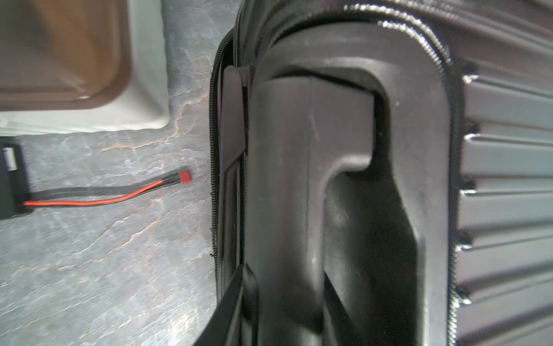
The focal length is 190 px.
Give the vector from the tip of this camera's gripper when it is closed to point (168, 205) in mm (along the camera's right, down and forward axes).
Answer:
(-130, -10, 134)

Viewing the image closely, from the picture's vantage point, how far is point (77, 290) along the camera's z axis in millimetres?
204

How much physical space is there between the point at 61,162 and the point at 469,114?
1.068 ft

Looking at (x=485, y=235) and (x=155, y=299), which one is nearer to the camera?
(x=485, y=235)

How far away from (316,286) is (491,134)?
0.097 m

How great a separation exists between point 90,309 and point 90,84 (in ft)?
0.788

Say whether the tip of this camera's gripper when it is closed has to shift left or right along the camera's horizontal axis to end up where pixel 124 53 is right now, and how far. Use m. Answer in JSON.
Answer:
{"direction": "left", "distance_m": 0.081}

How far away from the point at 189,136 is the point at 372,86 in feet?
0.721

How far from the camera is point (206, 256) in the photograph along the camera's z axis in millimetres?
242

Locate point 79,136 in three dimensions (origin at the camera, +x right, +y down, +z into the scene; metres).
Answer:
(-0.210, -0.032, 0.204)

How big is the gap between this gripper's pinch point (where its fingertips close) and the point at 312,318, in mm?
33

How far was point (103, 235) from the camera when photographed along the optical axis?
21.1cm

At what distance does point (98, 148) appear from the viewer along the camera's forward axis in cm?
20.9

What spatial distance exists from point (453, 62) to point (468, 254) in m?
0.075

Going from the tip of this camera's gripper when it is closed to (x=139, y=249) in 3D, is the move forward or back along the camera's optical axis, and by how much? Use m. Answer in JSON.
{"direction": "forward", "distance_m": 0.126}

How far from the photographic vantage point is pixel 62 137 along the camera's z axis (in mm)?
200

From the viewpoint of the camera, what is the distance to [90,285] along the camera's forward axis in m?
0.208

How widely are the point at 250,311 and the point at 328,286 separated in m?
0.033

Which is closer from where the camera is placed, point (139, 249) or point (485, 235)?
point (485, 235)

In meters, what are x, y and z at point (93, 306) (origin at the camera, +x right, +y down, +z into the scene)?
(-0.200, 0.139, 0.209)

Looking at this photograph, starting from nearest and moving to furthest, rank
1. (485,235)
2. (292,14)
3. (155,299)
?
(292,14)
(485,235)
(155,299)

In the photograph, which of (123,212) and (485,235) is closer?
(485,235)

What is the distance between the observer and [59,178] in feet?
0.653

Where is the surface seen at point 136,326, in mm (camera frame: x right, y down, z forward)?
(-162, 169, 221)

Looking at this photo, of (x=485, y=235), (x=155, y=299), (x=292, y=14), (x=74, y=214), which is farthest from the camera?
(x=155, y=299)

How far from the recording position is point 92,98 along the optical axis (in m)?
0.098

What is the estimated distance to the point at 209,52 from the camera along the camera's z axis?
0.242 metres
